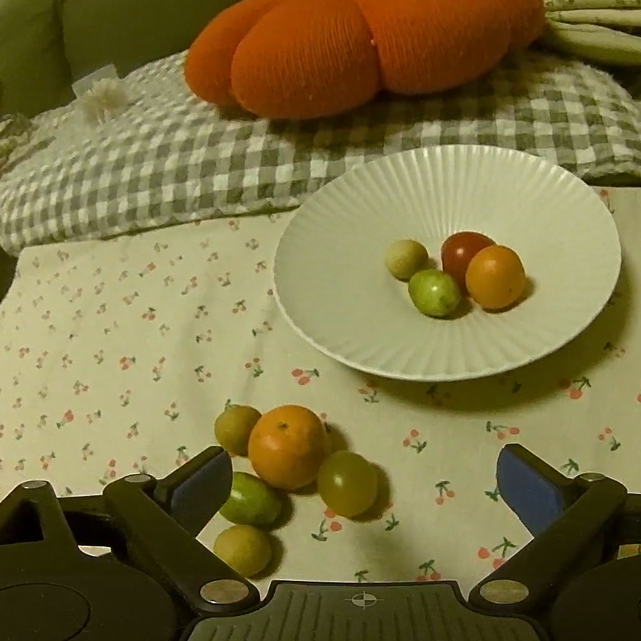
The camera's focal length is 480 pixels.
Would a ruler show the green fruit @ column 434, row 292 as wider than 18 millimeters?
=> Yep
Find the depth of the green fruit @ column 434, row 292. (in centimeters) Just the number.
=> 27.3
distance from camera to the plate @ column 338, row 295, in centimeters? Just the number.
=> 29.5
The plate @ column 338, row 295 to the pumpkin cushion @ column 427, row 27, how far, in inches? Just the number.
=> 8.8
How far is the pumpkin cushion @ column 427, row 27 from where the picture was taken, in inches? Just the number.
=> 12.3
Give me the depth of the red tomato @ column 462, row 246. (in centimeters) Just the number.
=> 28.4
